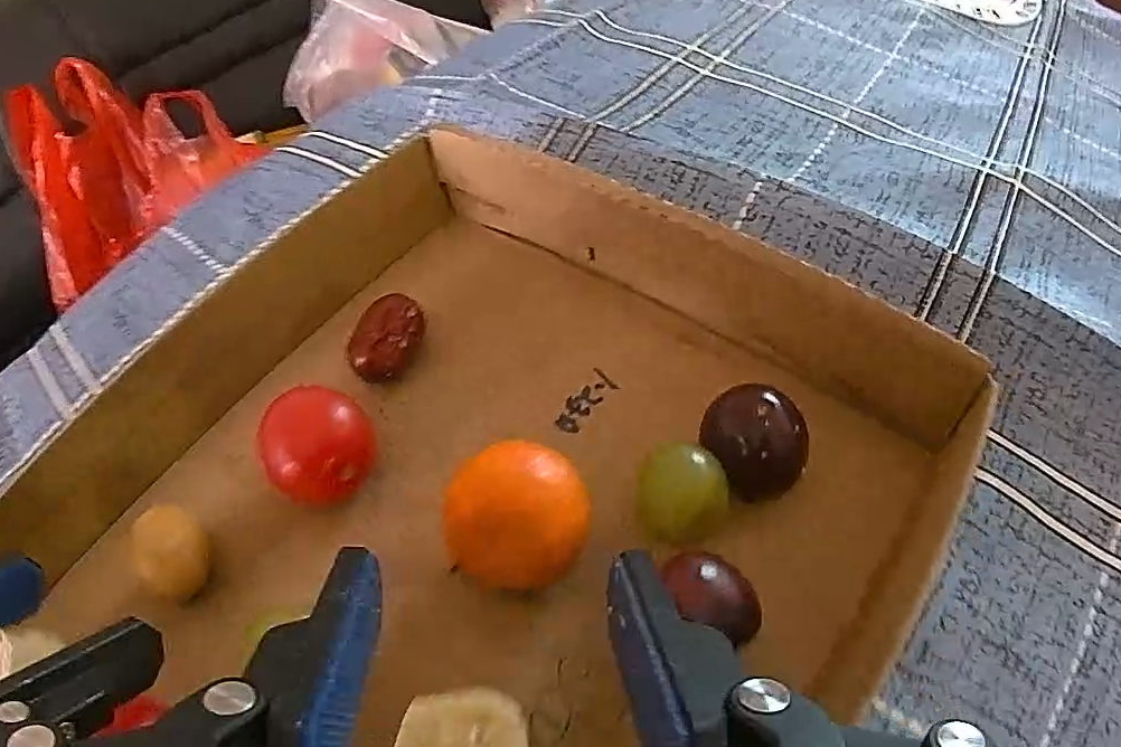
Depth comparison between the red date and the shallow cardboard box: which is farther? Answer: red date
